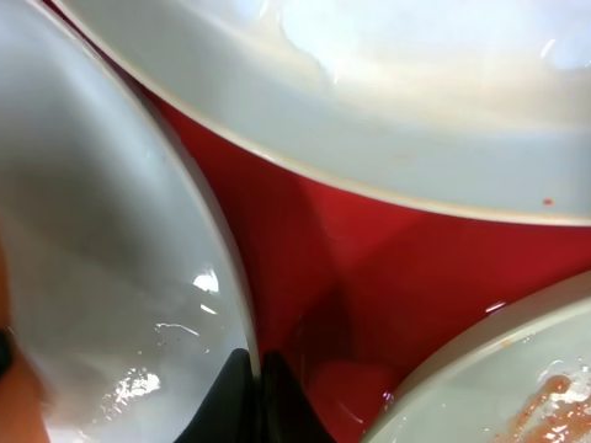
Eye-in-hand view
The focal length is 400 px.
1. Does the camera see pixel 436,220 at a greater distance than pixel 117,281? Answer yes or no.
No.
2. How much distance lies between pixel 117,281 and pixel 568,124, point to point?
4.0 inches.
3. Please report the distance between the lens and pixel 116,107.
3.3 inches.
4. Depth estimate for pixel 568,124, please.
2.7 inches.
5. Tell me how far into the scene pixel 70,47 sits, measured from the camera.
3.1 inches.
6. At what distance from the camera does pixel 559,129 appear?
2.8 inches.
7. If I'm looking through this camera, how far away is pixel 196,161?
3.5 inches.
8. Between pixel 559,129 and pixel 70,47, what's the distance?
3.7 inches.
